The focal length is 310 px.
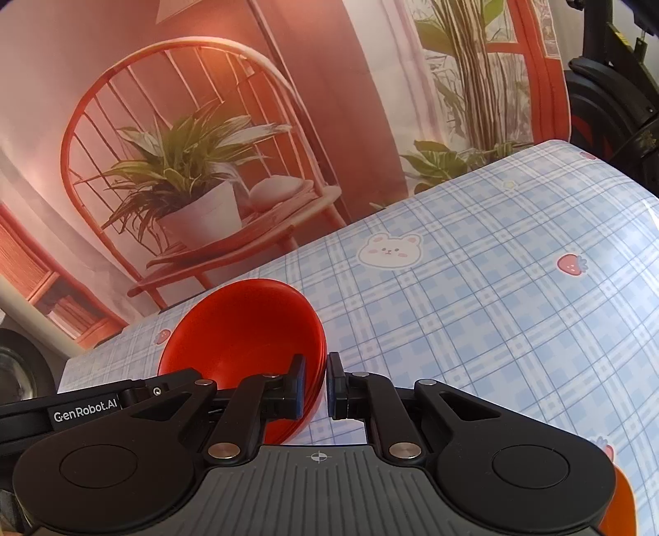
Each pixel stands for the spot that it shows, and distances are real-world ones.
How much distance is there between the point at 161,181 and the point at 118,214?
10.8cm

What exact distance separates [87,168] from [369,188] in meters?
0.486

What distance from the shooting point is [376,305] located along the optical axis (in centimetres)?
27.0

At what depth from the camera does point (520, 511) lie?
0.033m

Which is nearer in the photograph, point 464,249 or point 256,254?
point 464,249

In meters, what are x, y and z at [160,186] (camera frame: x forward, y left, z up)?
(0.428, 0.252, 0.163)

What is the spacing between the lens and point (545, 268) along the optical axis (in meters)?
0.215

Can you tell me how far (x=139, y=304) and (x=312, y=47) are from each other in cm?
59.8

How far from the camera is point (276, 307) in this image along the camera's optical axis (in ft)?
0.543

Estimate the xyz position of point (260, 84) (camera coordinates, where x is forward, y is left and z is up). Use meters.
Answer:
(0.356, 0.080, 0.283)

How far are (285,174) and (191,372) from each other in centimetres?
38.0

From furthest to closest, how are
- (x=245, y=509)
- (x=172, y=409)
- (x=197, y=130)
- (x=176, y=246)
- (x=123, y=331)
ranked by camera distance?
(x=176, y=246) → (x=123, y=331) → (x=197, y=130) → (x=172, y=409) → (x=245, y=509)

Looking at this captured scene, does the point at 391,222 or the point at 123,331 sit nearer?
the point at 391,222

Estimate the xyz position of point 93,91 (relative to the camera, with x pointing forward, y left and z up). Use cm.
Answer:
(28.8, 32.6, 28.5)

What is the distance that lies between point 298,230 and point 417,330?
35.3 centimetres

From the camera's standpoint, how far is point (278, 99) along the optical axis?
378 mm

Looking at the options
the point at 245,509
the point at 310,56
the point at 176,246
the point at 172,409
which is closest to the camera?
the point at 245,509

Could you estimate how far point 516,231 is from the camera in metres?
0.253

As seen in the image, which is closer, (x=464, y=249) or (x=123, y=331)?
(x=464, y=249)

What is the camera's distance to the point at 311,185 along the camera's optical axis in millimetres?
490

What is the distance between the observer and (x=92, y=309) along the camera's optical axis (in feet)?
1.875

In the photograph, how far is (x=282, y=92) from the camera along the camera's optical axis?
37.1 centimetres

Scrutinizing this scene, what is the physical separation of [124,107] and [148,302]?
41.0cm
